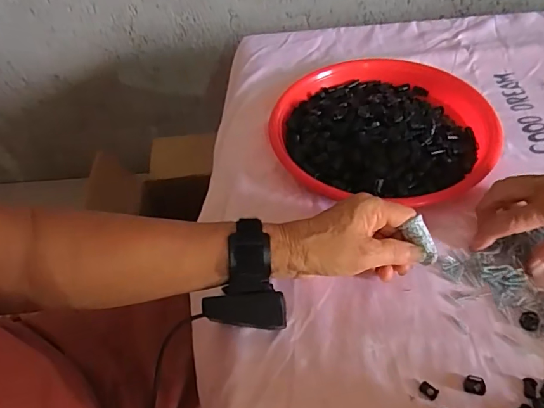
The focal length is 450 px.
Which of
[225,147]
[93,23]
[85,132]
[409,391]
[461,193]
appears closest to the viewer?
[409,391]

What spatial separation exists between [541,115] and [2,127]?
41.95 inches

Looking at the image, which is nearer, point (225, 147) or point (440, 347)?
point (440, 347)

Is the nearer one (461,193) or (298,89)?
(461,193)

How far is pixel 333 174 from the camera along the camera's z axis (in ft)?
1.578

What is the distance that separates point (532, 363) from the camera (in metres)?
0.361

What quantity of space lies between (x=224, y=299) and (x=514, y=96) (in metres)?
0.456

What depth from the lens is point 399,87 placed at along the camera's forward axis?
1.964 feet

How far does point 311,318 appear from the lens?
399mm

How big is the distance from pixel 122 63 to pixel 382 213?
0.774 meters

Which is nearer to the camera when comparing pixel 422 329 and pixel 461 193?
pixel 422 329

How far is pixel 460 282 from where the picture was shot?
0.415 meters

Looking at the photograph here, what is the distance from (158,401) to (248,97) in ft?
1.262

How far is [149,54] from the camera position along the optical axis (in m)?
0.952

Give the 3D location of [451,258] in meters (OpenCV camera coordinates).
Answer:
(0.170, 0.051, 0.430)

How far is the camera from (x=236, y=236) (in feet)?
1.256

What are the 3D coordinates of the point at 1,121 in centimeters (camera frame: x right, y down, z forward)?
(-61.5, -18.7, 103.2)

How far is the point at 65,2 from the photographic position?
2.777ft

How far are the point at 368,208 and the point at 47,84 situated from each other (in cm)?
86.8

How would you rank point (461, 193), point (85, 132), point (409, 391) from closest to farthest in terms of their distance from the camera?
point (409, 391) < point (461, 193) < point (85, 132)

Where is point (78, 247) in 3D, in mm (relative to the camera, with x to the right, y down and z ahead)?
(-153, 34, 359)

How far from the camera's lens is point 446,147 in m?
0.501

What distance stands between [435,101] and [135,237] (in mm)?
414
